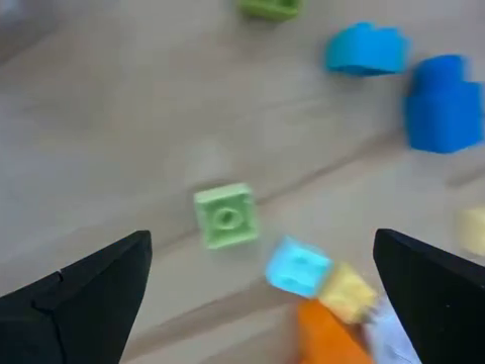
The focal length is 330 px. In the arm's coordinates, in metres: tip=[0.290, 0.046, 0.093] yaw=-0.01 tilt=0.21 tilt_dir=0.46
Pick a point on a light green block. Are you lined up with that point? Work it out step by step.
Light green block: pixel (225, 214)
Where the gripper would land: (220, 173)
Gap right in the image ≈ 0.000 m
Gap up in the image ≈ -0.022 m
Image right, in the arm's axes = (cos(yaw), sin(yaw)) = (cos(-0.01), sin(-0.01)) = (1.000, -0.010)
Image up, in the arm's axes = (-sin(yaw), cos(yaw)) = (0.010, 1.000)
Move = gap right · image right + gap up · image up = 0.000 · (1.000, -0.010) + (-0.022) · (0.010, 1.000) = (0.000, -0.022) m
New position = tip + move = (0.290, 0.046) + (0.000, -0.022) = (0.290, 0.024) m
Distance to move = √(0.000² + (-0.022)²) = 0.022 m
Lined up (within 0.02 m)? 0.022 ≥ 0.02, so no
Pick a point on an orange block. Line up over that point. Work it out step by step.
Orange block: pixel (332, 336)
Where the gripper would land: (220, 173)
Gap right in the image ≈ 0.071 m
Gap up in the image ≈ -0.111 m
Image right, in the arm's axes = (cos(yaw), sin(yaw)) = (cos(-0.01), sin(-0.01)) = (1.000, -0.010)
Image up, in the arm's axes = (-sin(yaw), cos(yaw)) = (0.010, 1.000)
Move = gap right · image right + gap up · image up = 0.071 · (1.000, -0.010) + (-0.111) · (0.010, 1.000) = (0.070, -0.112) m
New position = tip + move = (0.290, 0.046) + (0.070, -0.112) = (0.360, -0.066) m
Distance to move = √(0.070² + (-0.112)²) = 0.132 m
Lined up to begin with (within 0.02 m)? 0.132 ≥ 0.02, so no
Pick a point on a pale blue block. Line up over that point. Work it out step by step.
Pale blue block: pixel (296, 267)
Where the gripper would land: (220, 173)
Gap right in the image ≈ 0.047 m
Gap up in the image ≈ -0.063 m
Image right, in the arm's axes = (cos(yaw), sin(yaw)) = (cos(-0.01), sin(-0.01)) = (1.000, -0.010)
Image up, in the arm's axes = (-sin(yaw), cos(yaw)) = (0.010, 1.000)
Move = gap right · image right + gap up · image up = 0.047 · (1.000, -0.010) + (-0.063) · (0.010, 1.000) = (0.046, -0.063) m
New position = tip + move = (0.290, 0.046) + (0.046, -0.063) = (0.336, -0.017) m
Distance to move = √(0.046² + (-0.063)²) = 0.078 m
Lined up to begin with (within 0.02 m)? 0.078 ≥ 0.02, so no
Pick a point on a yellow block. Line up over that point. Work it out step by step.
Yellow block: pixel (348, 291)
Where the gripper would land: (220, 173)
Gap right in the image ≈ 0.087 m
Gap up in the image ≈ -0.086 m
Image right, in the arm's axes = (cos(yaw), sin(yaw)) = (cos(-0.01), sin(-0.01)) = (1.000, -0.010)
Image up, in the arm's axes = (-sin(yaw), cos(yaw)) = (0.010, 1.000)
Move = gap right · image right + gap up · image up = 0.087 · (1.000, -0.010) + (-0.086) · (0.010, 1.000) = (0.086, -0.087) m
New position = tip + move = (0.290, 0.046) + (0.086, -0.087) = (0.376, -0.041) m
Distance to move = √(0.086² + (-0.087)²) = 0.122 m
Lined up to begin with (within 0.02 m)? 0.122 ≥ 0.02, so no
